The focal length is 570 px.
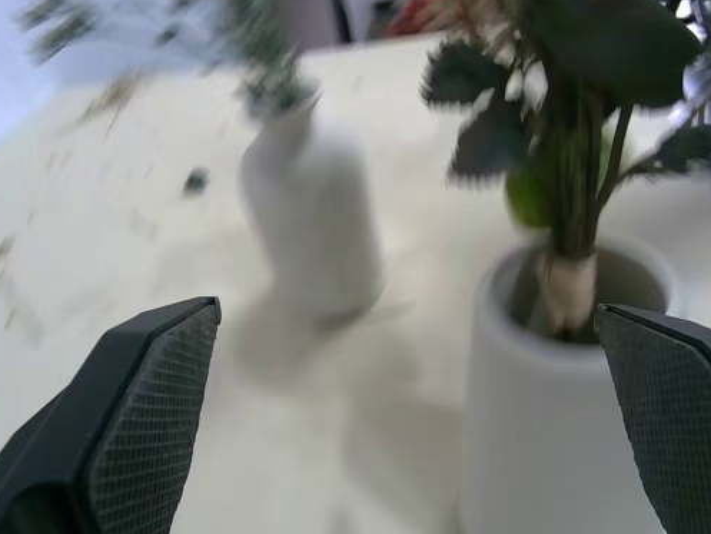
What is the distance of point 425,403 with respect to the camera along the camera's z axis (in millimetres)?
291

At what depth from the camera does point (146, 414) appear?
7.0 centimetres

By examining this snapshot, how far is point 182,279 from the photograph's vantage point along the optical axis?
1.357 ft

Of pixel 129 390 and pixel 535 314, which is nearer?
pixel 129 390

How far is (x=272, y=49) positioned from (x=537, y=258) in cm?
14.9

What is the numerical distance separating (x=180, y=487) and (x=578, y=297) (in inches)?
5.15

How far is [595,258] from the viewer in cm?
16.8

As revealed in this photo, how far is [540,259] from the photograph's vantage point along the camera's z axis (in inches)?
6.96

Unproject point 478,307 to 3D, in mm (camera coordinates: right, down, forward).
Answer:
(38, 12, 173)

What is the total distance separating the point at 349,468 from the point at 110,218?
0.355 metres

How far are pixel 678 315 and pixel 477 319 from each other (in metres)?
0.060

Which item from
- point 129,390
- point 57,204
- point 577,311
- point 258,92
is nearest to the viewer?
point 129,390

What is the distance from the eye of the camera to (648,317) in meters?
0.092

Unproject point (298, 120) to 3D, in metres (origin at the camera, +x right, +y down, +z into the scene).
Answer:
(-0.028, -0.072, 0.280)

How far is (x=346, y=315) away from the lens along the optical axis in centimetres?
35.1

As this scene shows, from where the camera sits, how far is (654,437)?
0.267 ft

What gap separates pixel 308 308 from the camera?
0.343 metres

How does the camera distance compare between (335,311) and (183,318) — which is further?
(335,311)

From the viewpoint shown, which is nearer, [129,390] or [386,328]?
[129,390]

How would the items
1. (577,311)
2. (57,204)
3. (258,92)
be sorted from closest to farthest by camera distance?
(577,311) < (258,92) < (57,204)

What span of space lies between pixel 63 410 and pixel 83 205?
0.533m

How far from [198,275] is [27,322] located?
0.128m

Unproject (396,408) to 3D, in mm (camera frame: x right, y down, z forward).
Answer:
(22, 74, 293)
